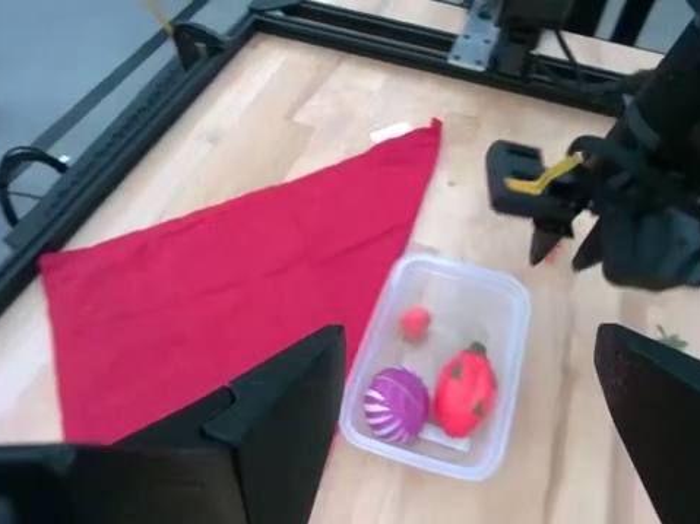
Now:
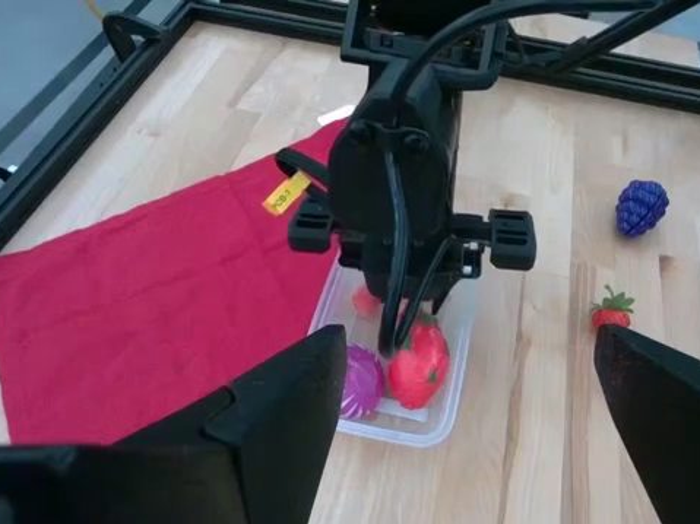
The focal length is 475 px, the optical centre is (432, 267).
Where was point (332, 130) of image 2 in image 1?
[386, 148]
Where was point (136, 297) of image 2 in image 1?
[189, 302]
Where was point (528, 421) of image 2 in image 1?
[572, 459]
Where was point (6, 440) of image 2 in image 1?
[56, 436]
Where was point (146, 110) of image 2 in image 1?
[207, 117]
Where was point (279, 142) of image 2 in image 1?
[332, 156]
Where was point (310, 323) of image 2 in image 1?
[360, 343]
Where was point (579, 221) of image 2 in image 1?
hidden
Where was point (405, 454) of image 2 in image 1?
[447, 483]
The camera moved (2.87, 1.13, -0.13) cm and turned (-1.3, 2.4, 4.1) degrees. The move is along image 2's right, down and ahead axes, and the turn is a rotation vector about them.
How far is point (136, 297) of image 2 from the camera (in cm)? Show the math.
Same point in image 1: (189, 302)
Lens distortion: small
Corrected for the turn = (189, 302) rotated by (1.3, -2.4, -4.1) degrees = (167, 310)
Shift in x = 167 - 136 = 31 px
Pixels from centre = 167 - 432 = -265 px
Depth = (focal length * move right - pixels from centre * move ahead) / shift = (475 * 2.87 - (-265) * (-0.13)) / 31 = (1363.25 - 34.45) / 31 = 1328.8 / 31 = 42.9 cm
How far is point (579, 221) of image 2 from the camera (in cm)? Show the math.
Same point in image 1: hidden, so can't triangulate
Depth by eye ~ 51.6 cm
